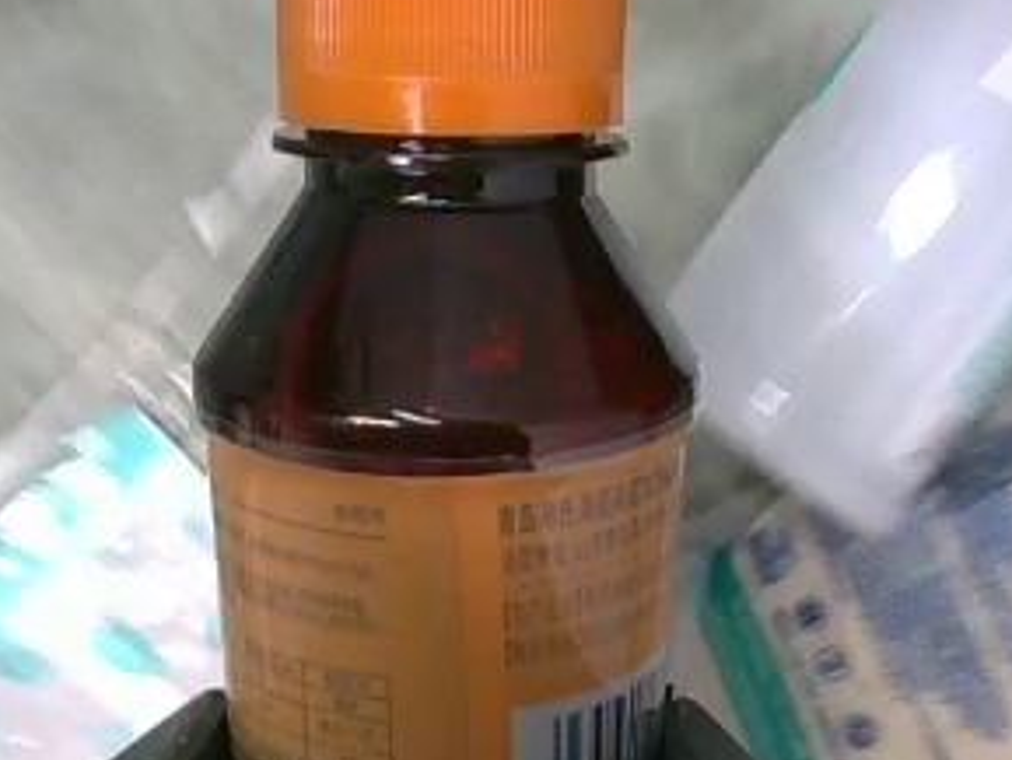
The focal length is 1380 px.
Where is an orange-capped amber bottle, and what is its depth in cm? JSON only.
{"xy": [442, 383], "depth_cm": 10.3}
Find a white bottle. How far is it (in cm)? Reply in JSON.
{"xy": [978, 148], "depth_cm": 16.4}
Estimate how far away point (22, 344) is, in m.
0.214
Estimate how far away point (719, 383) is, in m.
0.175
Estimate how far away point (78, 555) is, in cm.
22.0
